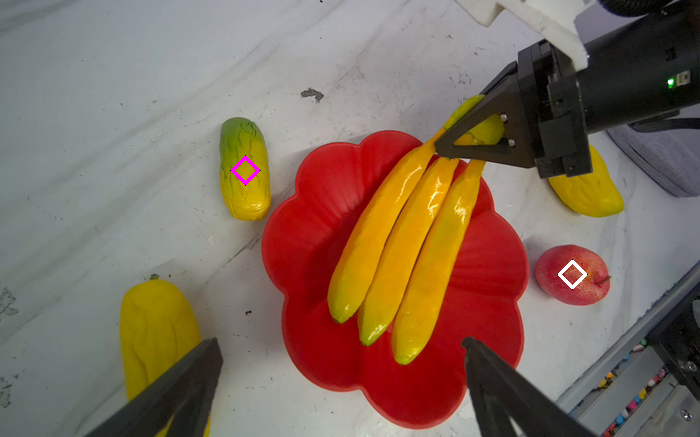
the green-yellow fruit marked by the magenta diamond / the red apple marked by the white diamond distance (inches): 13.6
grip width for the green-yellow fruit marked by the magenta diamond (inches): 1.8
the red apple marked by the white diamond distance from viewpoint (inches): 9.9
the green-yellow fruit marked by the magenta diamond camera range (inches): 9.4
